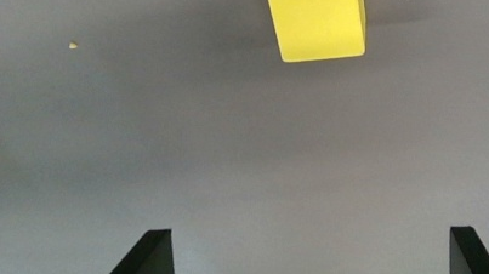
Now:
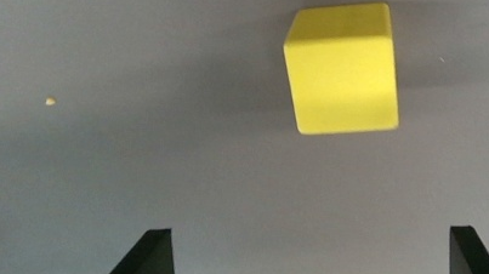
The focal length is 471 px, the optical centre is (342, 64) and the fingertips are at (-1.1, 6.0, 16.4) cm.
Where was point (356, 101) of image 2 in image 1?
[328, 32]
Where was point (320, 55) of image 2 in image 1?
out of view
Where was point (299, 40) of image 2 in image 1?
out of view
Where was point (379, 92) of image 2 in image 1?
[348, 26]
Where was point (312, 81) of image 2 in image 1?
[291, 18]
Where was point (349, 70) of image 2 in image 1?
[322, 8]
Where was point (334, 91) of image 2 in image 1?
[310, 26]
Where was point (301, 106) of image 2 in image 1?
[283, 38]
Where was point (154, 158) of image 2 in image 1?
[164, 91]
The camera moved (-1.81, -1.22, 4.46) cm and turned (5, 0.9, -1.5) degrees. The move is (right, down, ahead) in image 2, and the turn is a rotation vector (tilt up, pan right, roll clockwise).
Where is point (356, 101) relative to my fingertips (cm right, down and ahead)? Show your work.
In image 1: (328, 32)
Lens distortion: small
With the camera's turn undone = (328, 32) rotated by (-5, -0.9, 1.5) degrees = (321, 73)
Parallax in x = 321 − 356 = -35 px
Pixels from centre = 321 − 342 = -21 px
Depth = (focal length × move right − pixels from centre × move ahead) / parallax = (471 × (-1.81) − (-21) × 4.46) / (-35) = (-852.51 − (-93.66)) / (-35) = -758.85 / (-35) = 21.7 cm
Right of the camera = (x − centre x) × depth / focal length = (356 − 342) × 21.7 / 471 = 0.6 cm
Down from the camera = (y − centre y) × depth / focal length = (101 − 64) × 21.7 / 471 = 1.7 cm
From the fingertips = (right, down, depth) − fingertips = (0.6, 1.7, 21.7) − (-1.1, 6.0, 16.4) = (1.7, -4.3, 5.3) cm
Between the fingers? no
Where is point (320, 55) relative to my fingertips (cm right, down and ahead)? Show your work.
In image 1: out of view, so can't triangulate
Estimated depth ≈ 21.5 cm
Right of the camera = (x − centre x) × depth / focal length = (320 − 342) × 21.5 / 471 = -1.0 cm
Down from the camera = (y − centre y) × depth / focal length = (55 − 64) × 21.5 / 471 = -0.4 cm
From the fingertips = (right, down, depth) − fingertips = (-1.0, -0.4, 21.5) − (-1.1, 6.0, 16.4) = (0.1, -6.4, 5.1) cm
Between the fingers? no
